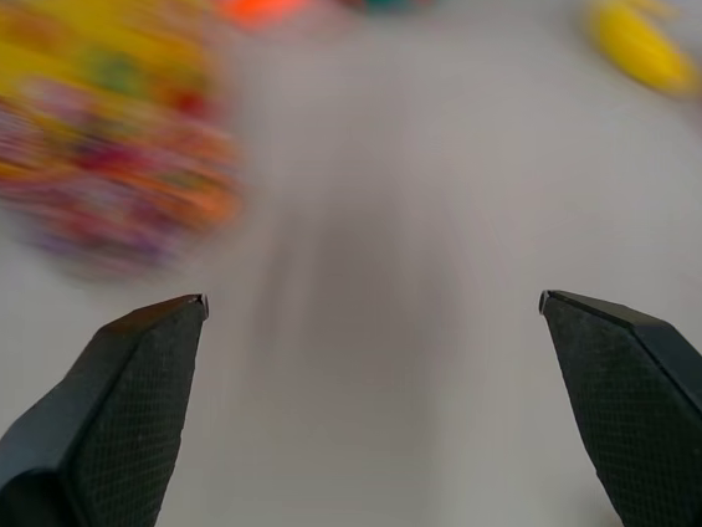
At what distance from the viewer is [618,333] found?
7.5 centimetres

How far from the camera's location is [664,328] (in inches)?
2.87

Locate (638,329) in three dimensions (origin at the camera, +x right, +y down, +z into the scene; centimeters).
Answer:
(4.3, 1.0, 7.2)

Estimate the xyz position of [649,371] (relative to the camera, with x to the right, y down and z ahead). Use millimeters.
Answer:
(41, 15, 67)

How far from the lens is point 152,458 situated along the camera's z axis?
0.07m

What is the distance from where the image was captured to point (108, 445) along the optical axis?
0.06m

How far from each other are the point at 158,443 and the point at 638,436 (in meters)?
0.07

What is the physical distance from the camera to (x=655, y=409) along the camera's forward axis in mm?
65

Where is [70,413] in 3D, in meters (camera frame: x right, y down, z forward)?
(-0.035, 0.019, 0.060)

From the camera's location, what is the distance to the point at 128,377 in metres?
0.07

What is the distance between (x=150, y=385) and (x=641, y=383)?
7.2 centimetres

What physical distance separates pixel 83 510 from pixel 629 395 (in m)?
0.07

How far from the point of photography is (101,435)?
60mm

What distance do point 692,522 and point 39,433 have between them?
3.18 inches

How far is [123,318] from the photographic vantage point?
0.266ft

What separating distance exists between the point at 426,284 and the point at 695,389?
0.20 meters

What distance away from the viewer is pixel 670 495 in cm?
6.3
